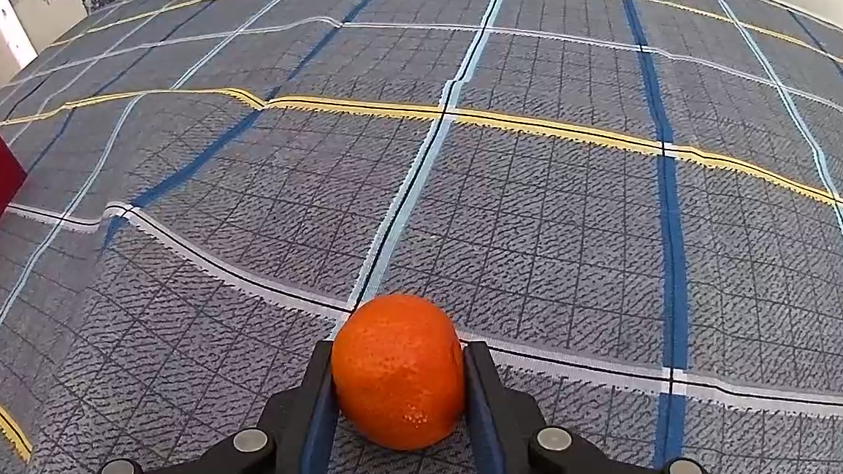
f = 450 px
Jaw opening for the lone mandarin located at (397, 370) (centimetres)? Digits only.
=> 3.1
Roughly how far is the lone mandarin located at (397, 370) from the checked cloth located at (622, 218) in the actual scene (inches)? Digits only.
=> 4.3
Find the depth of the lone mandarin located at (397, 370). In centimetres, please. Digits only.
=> 9.7
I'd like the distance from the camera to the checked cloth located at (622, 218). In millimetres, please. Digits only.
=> 155
